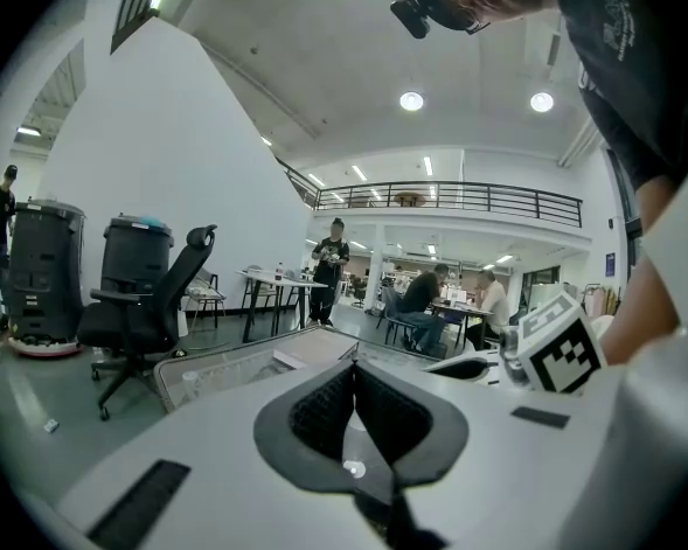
Q1. Of the spot at (429, 275) and the spot at (390, 132), which has the smaller depth? Reply in plain English.
A1. The closer one is the spot at (429, 275).

Q2. Verify: the spot at (383, 136) has smaller depth from the camera than the spot at (245, 349). Write 1 for yes and 0 for no.
A2. 0

Q3. How far back from the lens is the spot at (353, 211)? In m, please. A rough figure will do. Reply in plain English.
A3. It's roughly 4.8 m from the lens.

Q4. How much greater is the camera distance to the spot at (467, 200) than to the spot at (227, 164)? In m, please. A rough figure will do. Reply in plain English.
A4. The spot at (467, 200) sits 2.0 m further back.

Q5. Based on this photo, what's the distance between the spot at (467, 200) and the spot at (245, 349)? In m, please. A rough figure will do. Reply in plain English.
A5. About 5.4 m.

Q6. I'd like to know the distance between the spot at (227, 164) and the spot at (429, 275). In m, please. A rough figure will do. Reply in plain English.
A6. I'd say 3.0 m.

